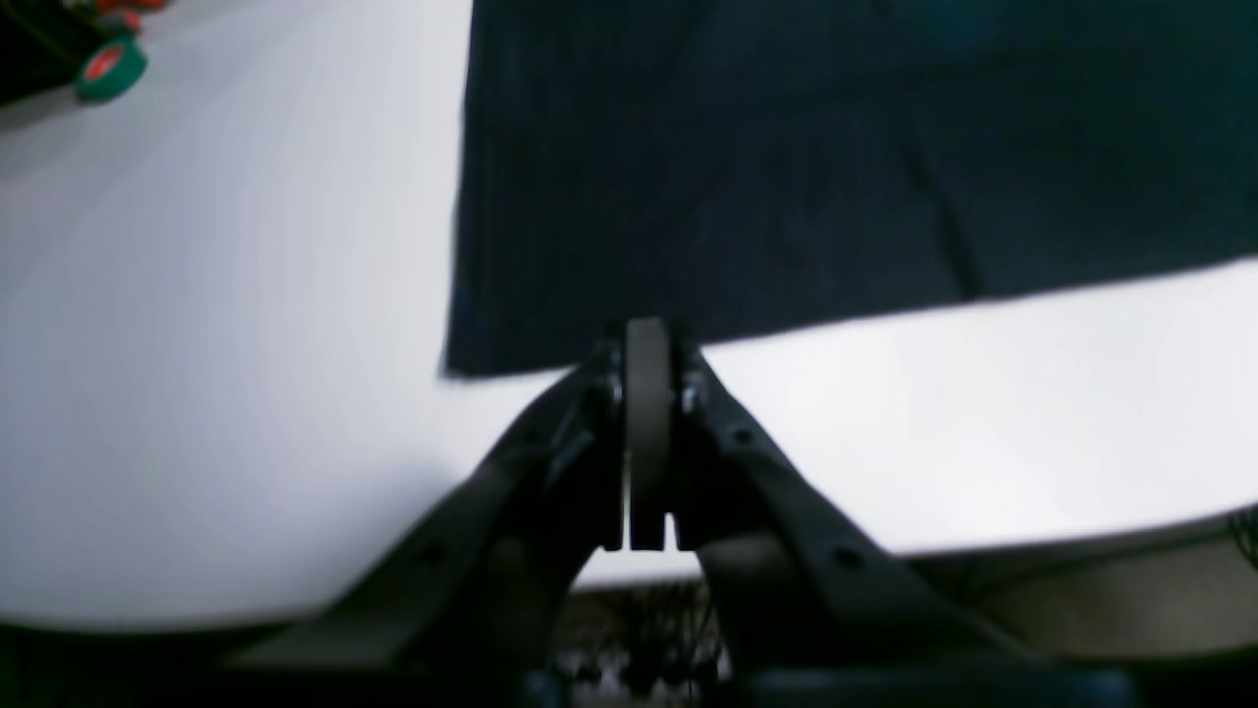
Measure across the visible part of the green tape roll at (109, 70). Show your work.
Real size ≈ 6.0 cm
Edges: (79, 98), (139, 45)
Apparent size = √((139 − 79)² + (98 − 45)²) = 80 px
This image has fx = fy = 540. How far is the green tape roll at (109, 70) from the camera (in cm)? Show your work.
Depth = focal length × real size / apparent size = 540 × 6.0 / 80 = 40.5 cm
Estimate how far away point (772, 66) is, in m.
0.288
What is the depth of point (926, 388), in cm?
20.7
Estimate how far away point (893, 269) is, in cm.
23.0
